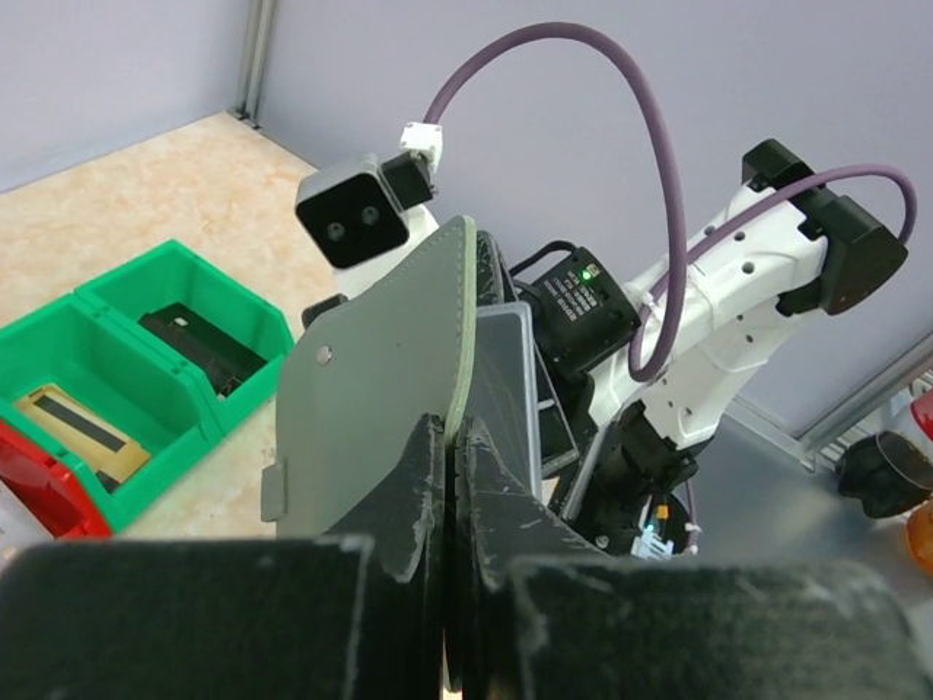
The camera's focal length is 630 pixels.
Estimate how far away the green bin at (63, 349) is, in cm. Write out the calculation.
Actual size ~ 18.3 cm
Edge pixels: (12, 323), (179, 475)
Apparent size = sqrt((179 - 12)**2 + (475 - 323)**2) = 226 px
Depth = focal length * actual size / apparent size = 630 * 18.3 / 226 = 51.0 cm
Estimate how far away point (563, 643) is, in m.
0.03
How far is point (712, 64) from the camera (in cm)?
73.3
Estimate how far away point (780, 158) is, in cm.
39.6
